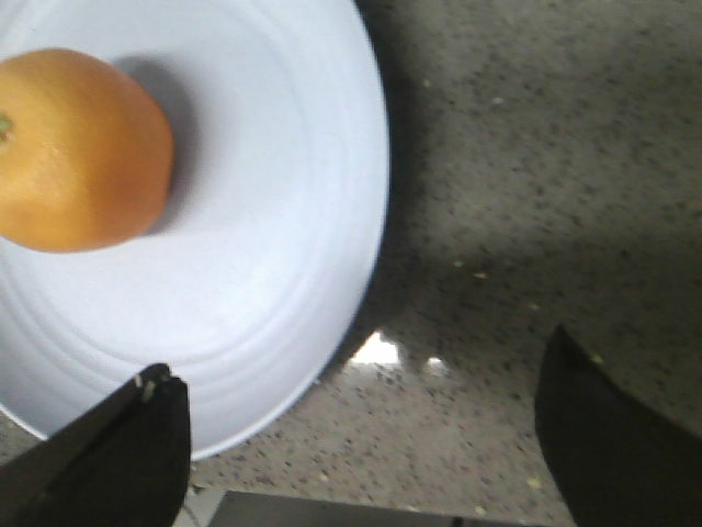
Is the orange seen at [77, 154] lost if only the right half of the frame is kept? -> Yes.
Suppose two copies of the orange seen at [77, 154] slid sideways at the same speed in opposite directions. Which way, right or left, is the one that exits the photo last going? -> Right.
